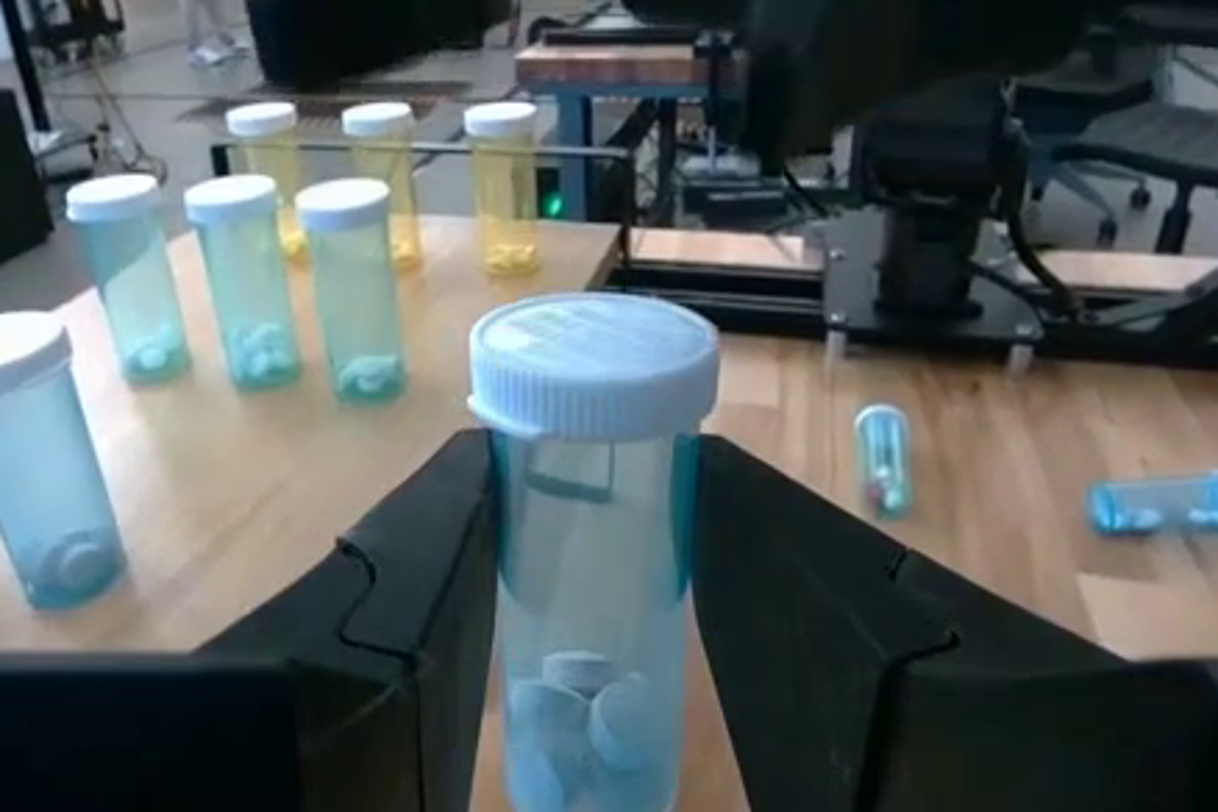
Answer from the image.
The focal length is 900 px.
Input: Teleop here, how wide is the light blue medicine bottle at (112, 204) so I can set the jaws? No need to be exact.
Output: The real width of the light blue medicine bottle at (112, 204) is roughly 1 inch.
Input: Can you tell me whether the light blue medicine bottle at (112, 204) or the white cap at (593, 365) is closer to the camera?
Output: Of the light blue medicine bottle at (112, 204) and the white cap at (593, 365), the one in front from the camera's view is the white cap.
